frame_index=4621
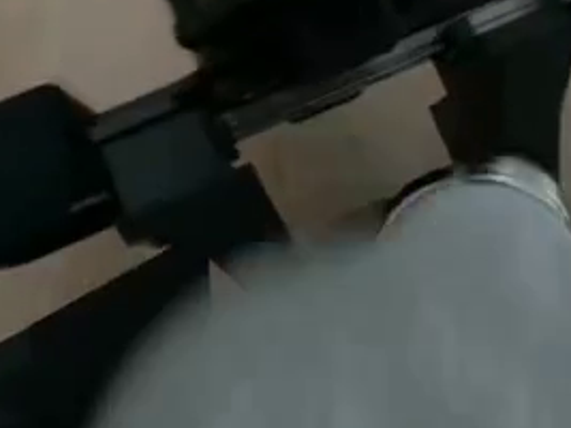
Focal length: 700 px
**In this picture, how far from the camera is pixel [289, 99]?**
Pixel [289, 99] sits about 0.147 m away.

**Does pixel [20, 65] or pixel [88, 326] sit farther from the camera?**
pixel [20, 65]

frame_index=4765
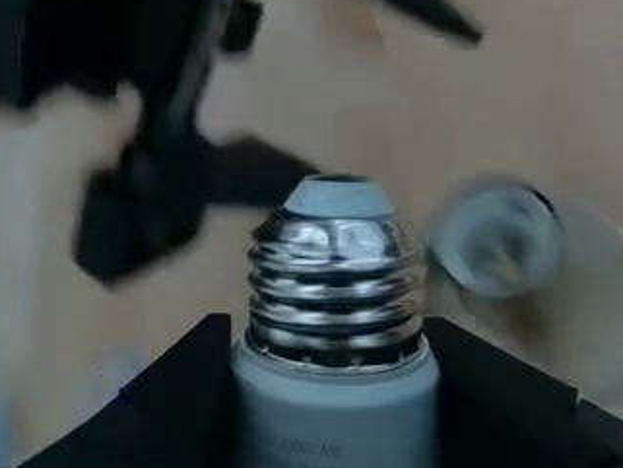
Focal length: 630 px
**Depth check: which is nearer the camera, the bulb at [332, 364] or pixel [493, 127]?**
Should be the bulb at [332, 364].

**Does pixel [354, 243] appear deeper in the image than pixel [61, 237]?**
No.

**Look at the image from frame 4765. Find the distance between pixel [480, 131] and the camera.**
Looks like 0.317 m.

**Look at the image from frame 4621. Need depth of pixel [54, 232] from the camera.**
Close to 0.137 m.

